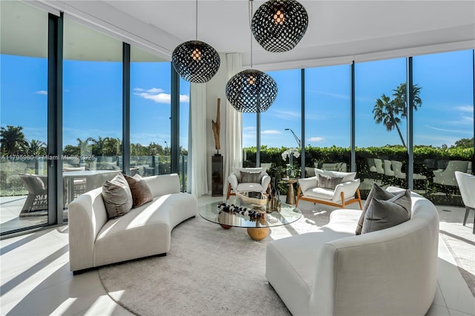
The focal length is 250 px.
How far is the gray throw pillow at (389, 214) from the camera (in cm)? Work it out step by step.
Endpoints: (363, 218), (411, 206)
Physical span ≈ 30.2 cm
Span in pixels = √((411 − 363)² + (218 − 206)²) = 49 px
Distance from the camera = focal length × physical span / span in pixels = 250 × 30.2 / 49 = 154.1 cm
